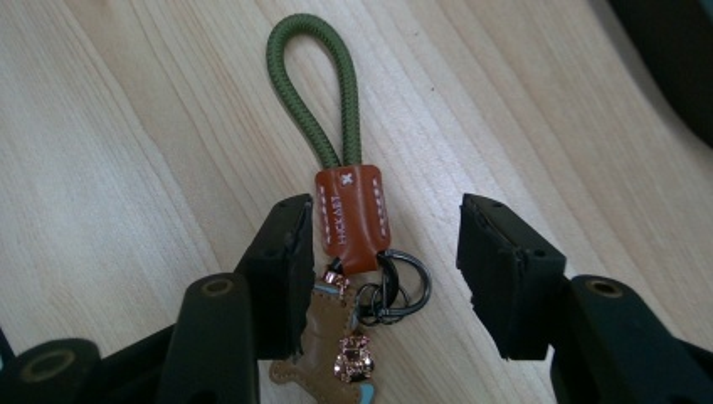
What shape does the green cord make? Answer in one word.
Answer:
Loop
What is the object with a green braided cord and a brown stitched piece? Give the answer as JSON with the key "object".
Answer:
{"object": "keychain"}
How far does the camera sit from point 604,15? In centimeters, please.
Answer:
~14.8 cm
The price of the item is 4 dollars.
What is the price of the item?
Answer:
The item's price is 4 dollars.
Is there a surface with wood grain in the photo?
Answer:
Yes, there is a pale surface with wood grain.
